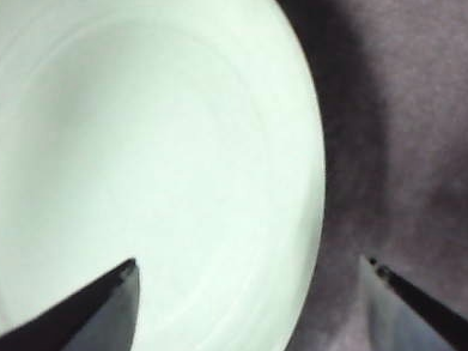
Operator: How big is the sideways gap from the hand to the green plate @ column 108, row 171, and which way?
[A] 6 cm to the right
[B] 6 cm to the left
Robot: [B]
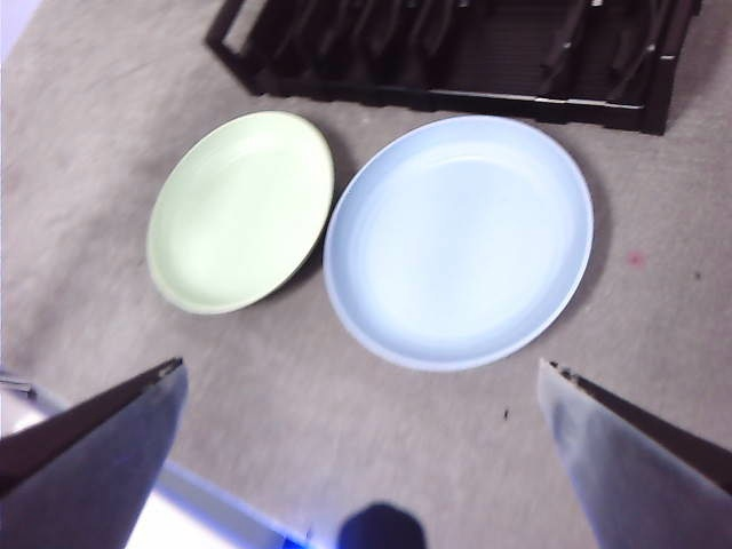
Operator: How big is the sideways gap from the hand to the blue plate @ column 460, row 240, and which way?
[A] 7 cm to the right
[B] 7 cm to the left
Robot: [A]
